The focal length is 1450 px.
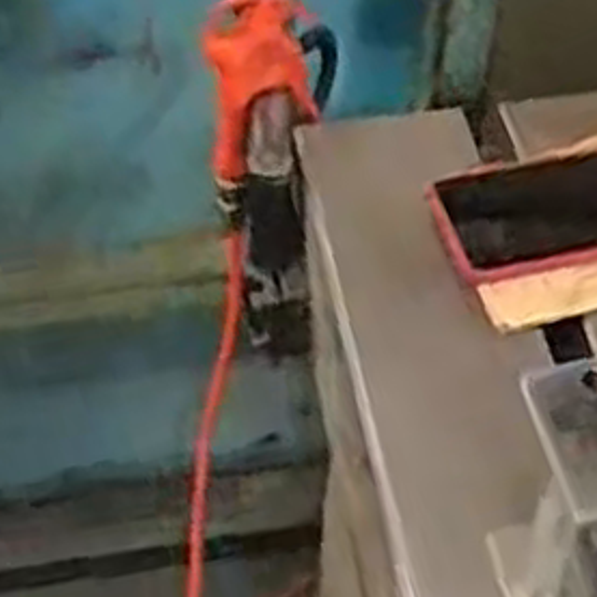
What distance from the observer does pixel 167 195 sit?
4.374 ft

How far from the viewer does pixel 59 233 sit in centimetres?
136.7

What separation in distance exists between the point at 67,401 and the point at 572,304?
87.7cm

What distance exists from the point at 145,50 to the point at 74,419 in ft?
1.82

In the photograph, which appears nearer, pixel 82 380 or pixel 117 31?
pixel 117 31

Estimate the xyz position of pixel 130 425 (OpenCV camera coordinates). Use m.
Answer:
(-0.185, 0.139, 1.615)

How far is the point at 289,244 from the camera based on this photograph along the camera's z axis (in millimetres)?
919

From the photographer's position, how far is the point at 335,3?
3.910ft

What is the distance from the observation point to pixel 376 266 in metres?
0.85

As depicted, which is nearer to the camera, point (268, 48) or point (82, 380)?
point (268, 48)

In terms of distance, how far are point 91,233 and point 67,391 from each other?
0.26 meters

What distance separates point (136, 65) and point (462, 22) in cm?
27.5

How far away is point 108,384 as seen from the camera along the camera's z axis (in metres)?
1.55

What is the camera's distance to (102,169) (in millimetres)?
1303

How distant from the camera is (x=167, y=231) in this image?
1.37 metres

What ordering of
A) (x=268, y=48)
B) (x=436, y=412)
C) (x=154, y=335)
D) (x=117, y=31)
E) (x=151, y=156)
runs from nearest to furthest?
(x=436, y=412)
(x=268, y=48)
(x=117, y=31)
(x=151, y=156)
(x=154, y=335)

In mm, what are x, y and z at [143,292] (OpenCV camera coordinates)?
(-152, -6, 1420)

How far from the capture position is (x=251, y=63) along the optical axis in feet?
2.99

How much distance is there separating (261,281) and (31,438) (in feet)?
2.53

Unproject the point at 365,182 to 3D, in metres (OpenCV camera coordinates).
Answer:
(0.041, -0.071, 0.880)

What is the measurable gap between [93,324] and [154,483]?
33.0 centimetres

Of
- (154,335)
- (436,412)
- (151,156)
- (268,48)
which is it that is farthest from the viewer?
(154,335)

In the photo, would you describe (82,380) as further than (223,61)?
Yes
